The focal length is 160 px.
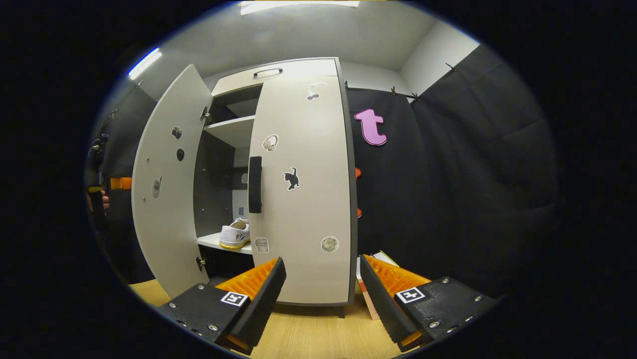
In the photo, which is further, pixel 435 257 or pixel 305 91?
pixel 435 257

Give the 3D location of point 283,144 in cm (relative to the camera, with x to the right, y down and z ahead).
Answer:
(-9.0, -10.9, 37.8)

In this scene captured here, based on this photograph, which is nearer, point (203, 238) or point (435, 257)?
point (203, 238)

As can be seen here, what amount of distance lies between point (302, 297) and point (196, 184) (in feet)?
1.72

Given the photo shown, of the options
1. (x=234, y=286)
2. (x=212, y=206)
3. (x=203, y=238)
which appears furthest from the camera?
(x=212, y=206)

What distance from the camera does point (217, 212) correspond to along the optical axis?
547 mm

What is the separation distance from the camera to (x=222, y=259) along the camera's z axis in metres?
0.52

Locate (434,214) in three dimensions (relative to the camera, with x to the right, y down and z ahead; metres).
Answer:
(0.663, 0.204, 0.725)

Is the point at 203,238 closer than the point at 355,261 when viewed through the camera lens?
No

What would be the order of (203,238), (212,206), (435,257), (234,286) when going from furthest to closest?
(435,257) → (212,206) → (203,238) → (234,286)

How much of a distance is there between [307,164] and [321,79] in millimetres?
333

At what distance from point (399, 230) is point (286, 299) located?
0.69 m

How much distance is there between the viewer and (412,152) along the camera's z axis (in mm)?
821

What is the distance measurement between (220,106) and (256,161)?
44.2 cm

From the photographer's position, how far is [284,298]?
13.17 inches

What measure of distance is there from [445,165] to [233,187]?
1.11 metres

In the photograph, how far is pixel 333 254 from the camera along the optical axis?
1.141 ft

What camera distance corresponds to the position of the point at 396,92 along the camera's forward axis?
3.065 ft

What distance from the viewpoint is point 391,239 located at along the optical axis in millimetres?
759

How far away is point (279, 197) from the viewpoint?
0.36m

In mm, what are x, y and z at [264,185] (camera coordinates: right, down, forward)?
(-133, 5, 367)

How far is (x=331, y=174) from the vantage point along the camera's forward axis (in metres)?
0.37

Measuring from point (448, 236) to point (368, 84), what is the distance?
182.0 centimetres
